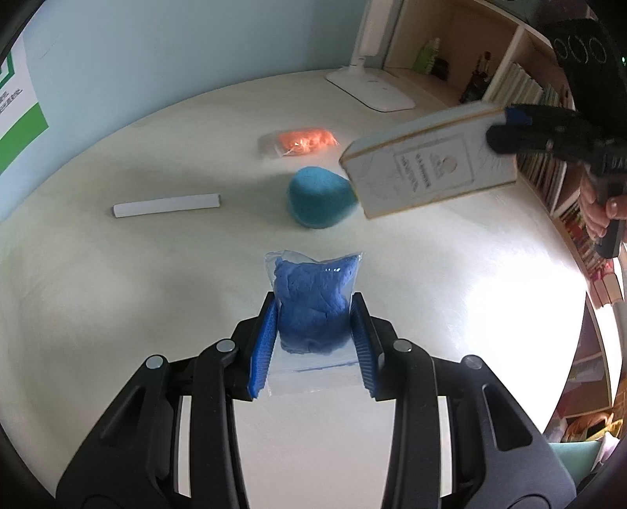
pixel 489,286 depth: 24.4 centimetres
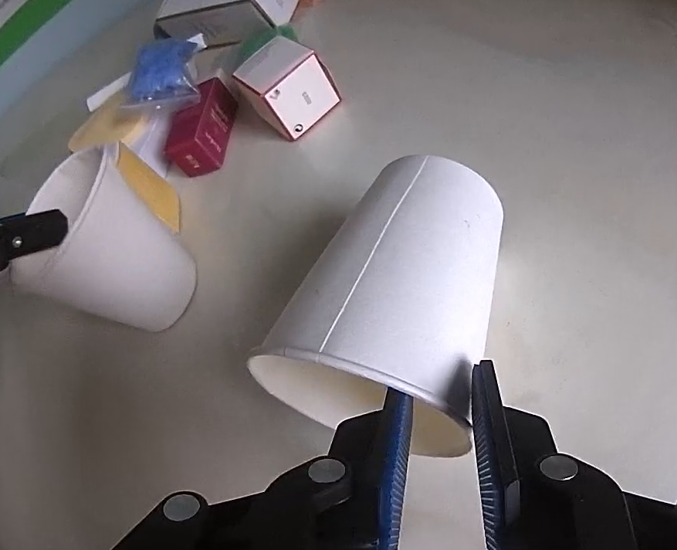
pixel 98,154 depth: 20.6 centimetres
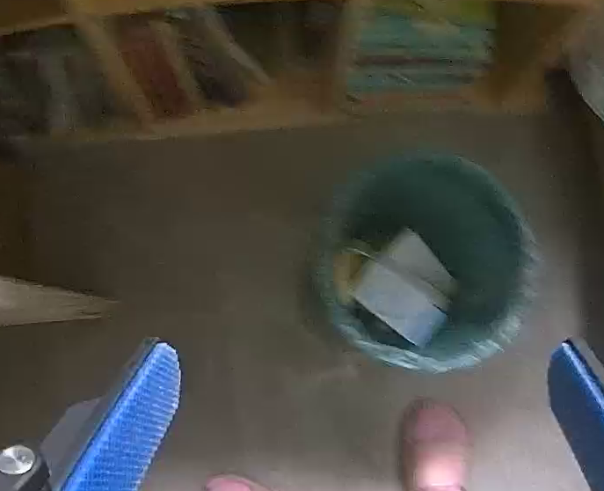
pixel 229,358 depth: 83.3 centimetres
